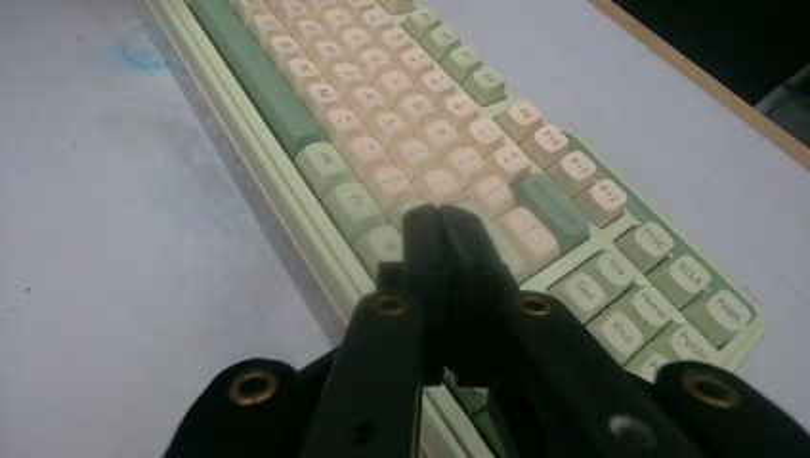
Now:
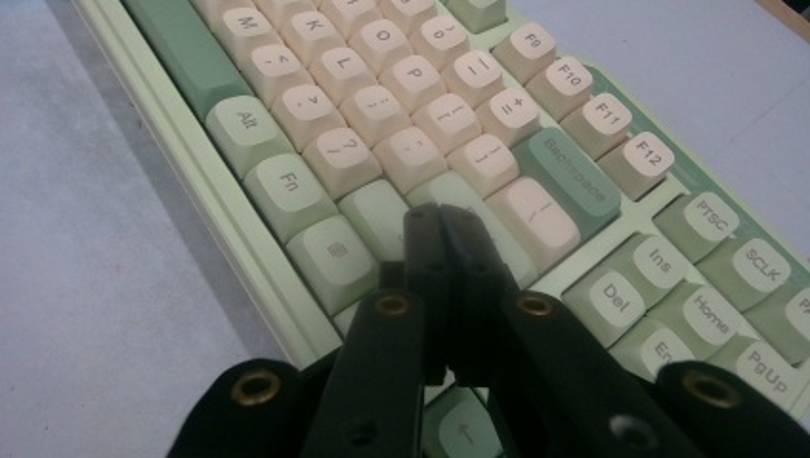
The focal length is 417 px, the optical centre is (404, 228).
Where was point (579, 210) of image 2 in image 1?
[559, 231]
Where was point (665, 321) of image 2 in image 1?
[620, 308]
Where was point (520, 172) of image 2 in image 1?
[516, 203]
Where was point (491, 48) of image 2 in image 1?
[495, 117]
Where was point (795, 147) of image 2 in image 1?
[735, 202]
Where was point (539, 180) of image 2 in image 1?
[530, 209]
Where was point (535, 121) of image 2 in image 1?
[527, 168]
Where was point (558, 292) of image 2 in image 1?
[544, 288]
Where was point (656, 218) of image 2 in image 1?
[616, 241]
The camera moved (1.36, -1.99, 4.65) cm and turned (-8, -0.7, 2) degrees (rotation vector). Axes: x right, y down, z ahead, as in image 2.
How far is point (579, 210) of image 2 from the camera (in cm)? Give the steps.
Match in image 1: (559, 231)
Lens distortion: small
With the camera's turn undone = (559, 231) rotated by (8, 0.7, -2) degrees = (565, 167)
Disparity in y = 167 - 210 = -43 px
Pixels from centre = 167 - 228 = -61 px
Depth = (focal length * move down - pixels from centre * move ahead) / disparity = (417 * (-1.99) - (-61) * 4.65) / (-43) = (-829.83 - (-283.65)) / (-43) = -546.18 / (-43) = 12.7 cm
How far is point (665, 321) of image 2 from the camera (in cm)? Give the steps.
Match in image 1: (620, 308)
Lens distortion: small
With the camera's turn undone = (620, 308) rotated by (8, 0.7, -2) degrees = (625, 242)
Disparity in y = 242 - 321 = -79 px
Pixels from centre = 242 - 228 = 14 px
Depth = (focal length * move down - pixels from centre * move ahead) / disparity = (417 * (-1.99) - 14 * 4.65) / (-79) = (-829.83 - 65.1) / (-79) = -894.93 / (-79) = 11.3 cm
